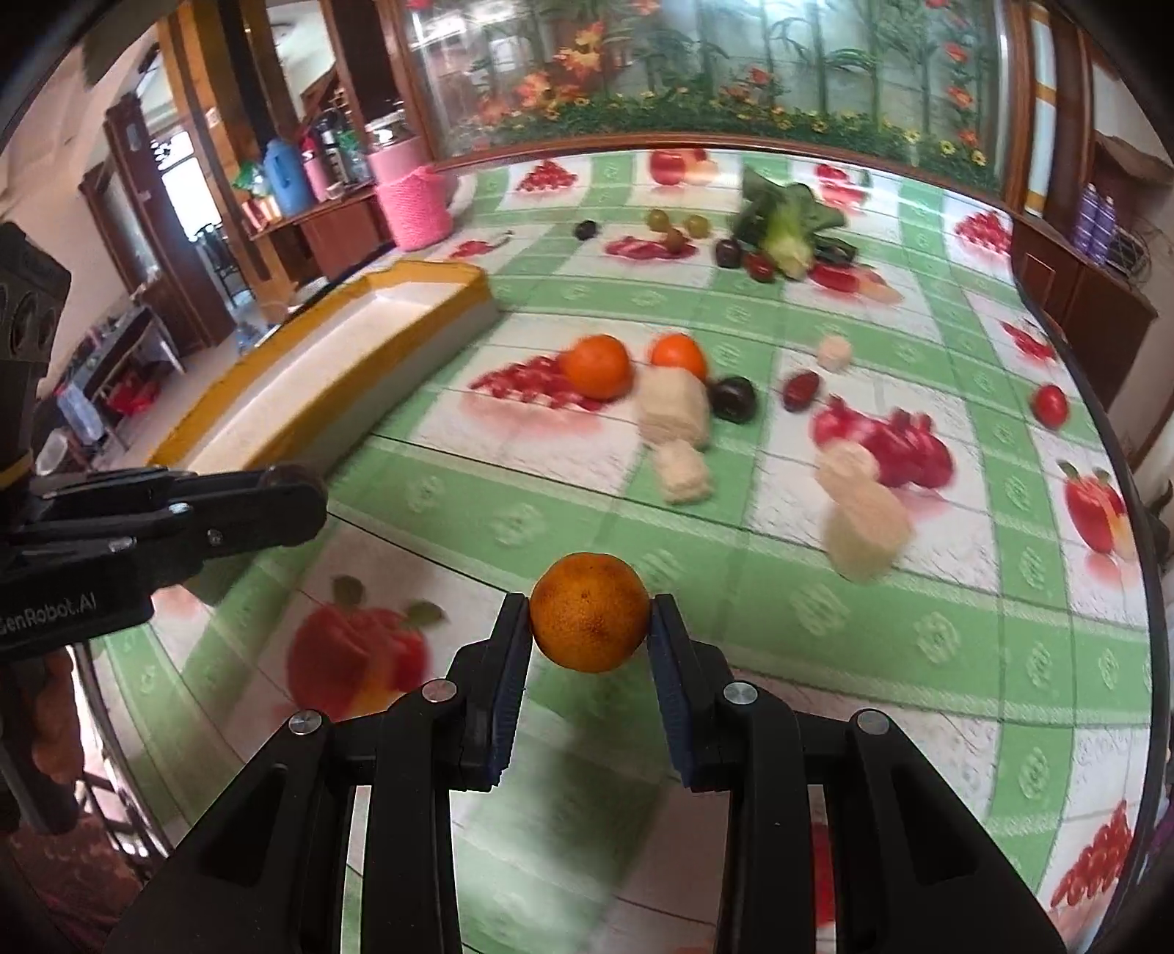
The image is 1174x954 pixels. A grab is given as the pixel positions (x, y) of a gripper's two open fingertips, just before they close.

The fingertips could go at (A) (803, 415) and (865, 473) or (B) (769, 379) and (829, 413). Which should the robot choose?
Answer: B

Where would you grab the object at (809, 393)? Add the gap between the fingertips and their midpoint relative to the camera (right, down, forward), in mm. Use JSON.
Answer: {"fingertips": [[774, 376], [823, 416]], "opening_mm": 39, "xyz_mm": [117, -51, 222]}

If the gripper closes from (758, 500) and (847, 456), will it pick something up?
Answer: No

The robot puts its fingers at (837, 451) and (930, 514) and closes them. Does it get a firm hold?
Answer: No

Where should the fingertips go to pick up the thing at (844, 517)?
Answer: [[809, 505], [909, 580]]

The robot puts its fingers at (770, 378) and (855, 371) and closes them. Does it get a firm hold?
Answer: No

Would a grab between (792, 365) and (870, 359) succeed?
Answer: Yes

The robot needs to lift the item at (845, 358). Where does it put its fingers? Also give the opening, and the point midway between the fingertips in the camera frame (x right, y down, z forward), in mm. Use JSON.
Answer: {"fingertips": [[793, 349], [869, 367]], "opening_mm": 51, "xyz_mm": [153, -81, 238]}

